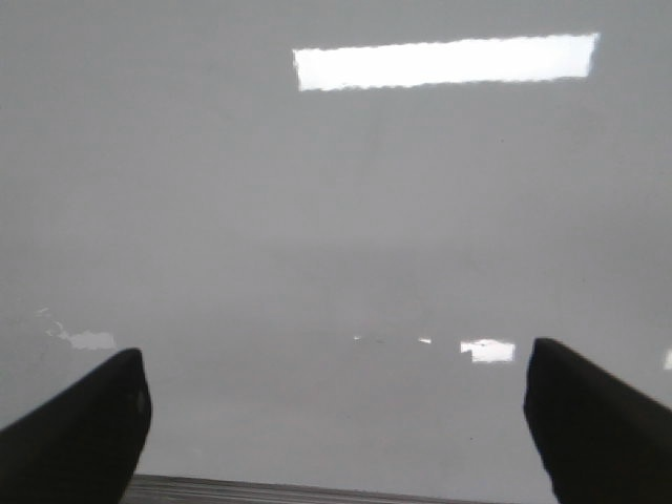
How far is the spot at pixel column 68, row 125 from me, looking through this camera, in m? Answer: approx. 0.340 m
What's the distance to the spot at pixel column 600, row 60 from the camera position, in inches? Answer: approx. 11.9 in
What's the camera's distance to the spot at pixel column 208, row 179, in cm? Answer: approx. 32.7 cm
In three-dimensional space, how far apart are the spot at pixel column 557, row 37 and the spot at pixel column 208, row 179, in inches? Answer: approx. 8.9 in
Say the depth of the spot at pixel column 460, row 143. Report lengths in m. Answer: approx. 0.309 m
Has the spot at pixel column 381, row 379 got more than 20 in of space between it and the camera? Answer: no
